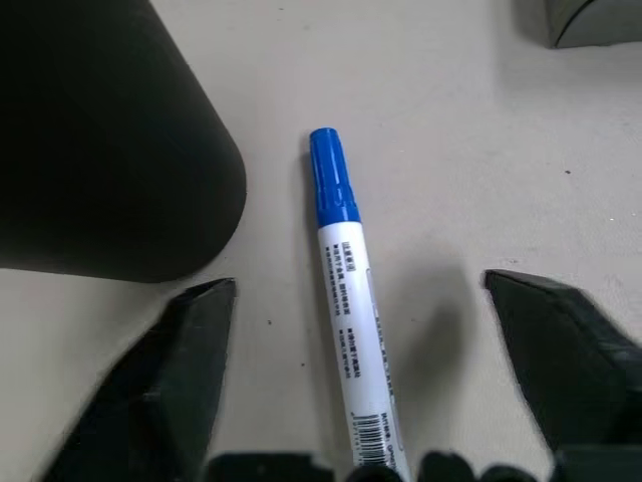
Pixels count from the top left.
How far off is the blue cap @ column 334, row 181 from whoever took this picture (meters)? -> About 0.121 m from the camera.
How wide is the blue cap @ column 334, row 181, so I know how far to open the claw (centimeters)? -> Something like 1.1 cm.
